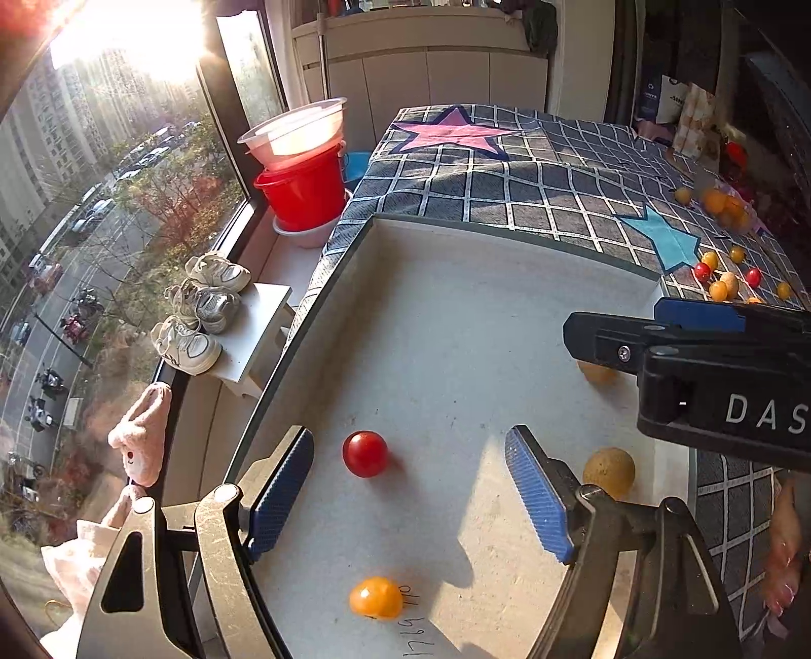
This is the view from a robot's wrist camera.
Of the orange tomato @ (x=376, y=598) and the shallow white tray, the one nearer the lens is the orange tomato.
Of the red bucket and the brown longan, the one nearer the lens is the brown longan.
Of the red cherry tomato @ (x=365, y=454) and the checked cloth, the one nearer the lens is the red cherry tomato.
